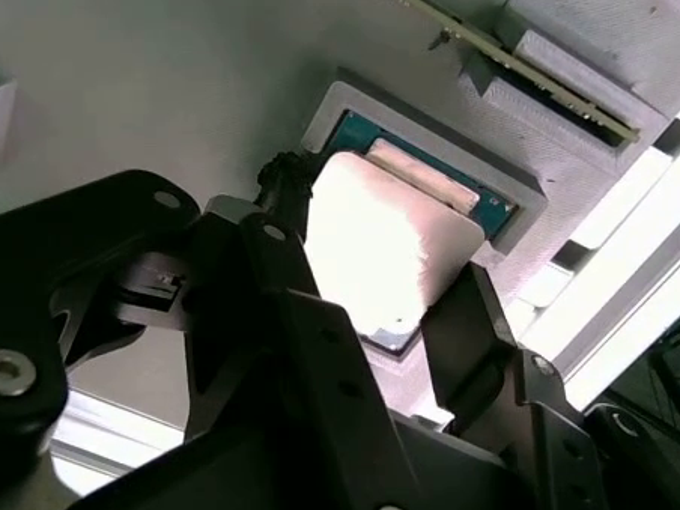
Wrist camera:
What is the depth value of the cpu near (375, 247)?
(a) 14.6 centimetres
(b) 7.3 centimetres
(a) 14.6 centimetres
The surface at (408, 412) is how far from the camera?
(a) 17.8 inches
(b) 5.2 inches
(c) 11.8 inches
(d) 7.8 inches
(d) 7.8 inches
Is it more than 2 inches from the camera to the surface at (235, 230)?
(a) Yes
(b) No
(a) Yes
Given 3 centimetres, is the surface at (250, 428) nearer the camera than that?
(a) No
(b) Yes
(a) No
